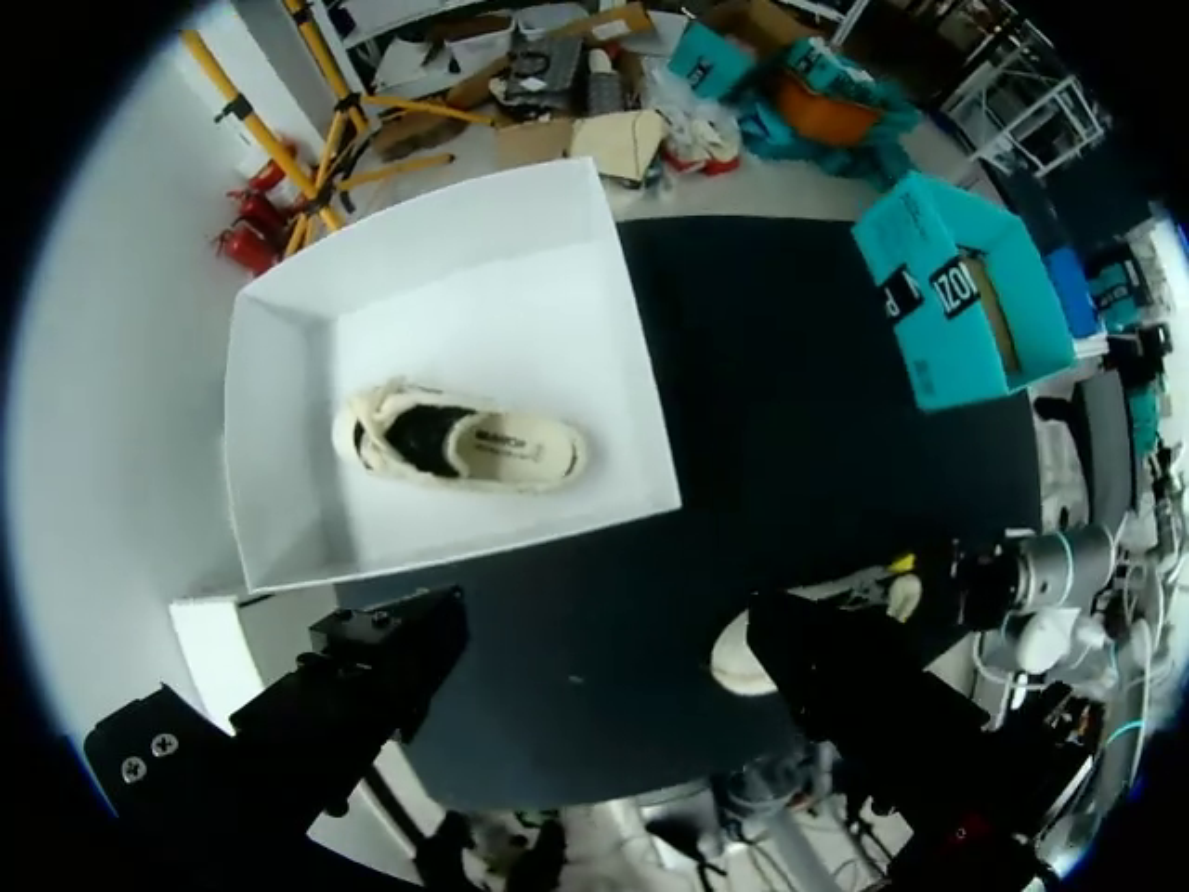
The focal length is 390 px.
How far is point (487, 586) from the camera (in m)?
0.367
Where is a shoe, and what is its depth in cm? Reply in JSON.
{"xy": [418, 435], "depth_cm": 31.4}
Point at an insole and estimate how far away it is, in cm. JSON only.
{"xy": [509, 446], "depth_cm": 34.9}
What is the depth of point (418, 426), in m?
0.315
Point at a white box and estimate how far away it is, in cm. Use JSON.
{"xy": [485, 287], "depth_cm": 38.2}
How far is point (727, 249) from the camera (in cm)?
40.7
